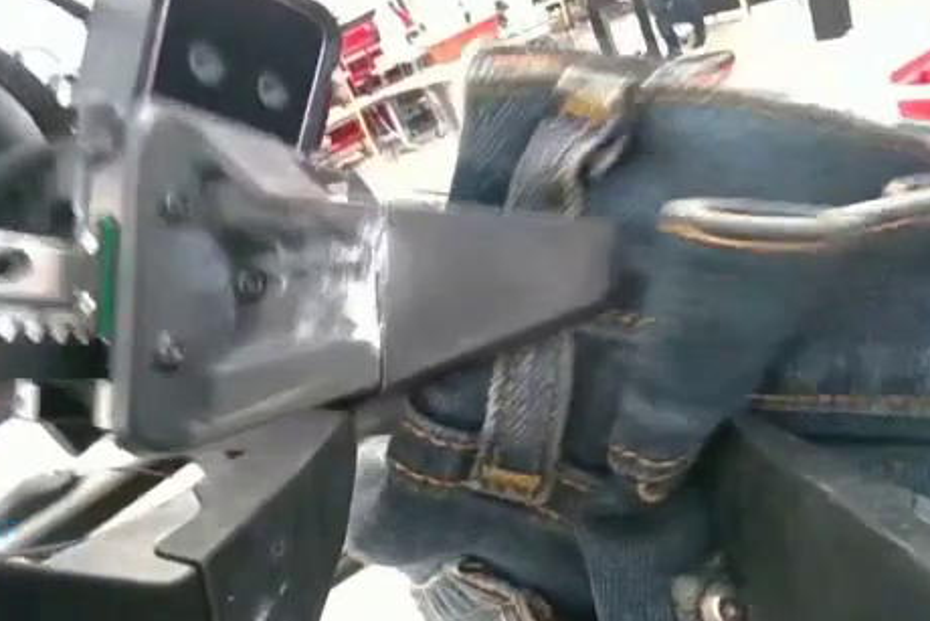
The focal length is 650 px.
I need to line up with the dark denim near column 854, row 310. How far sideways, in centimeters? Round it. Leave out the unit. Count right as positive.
5
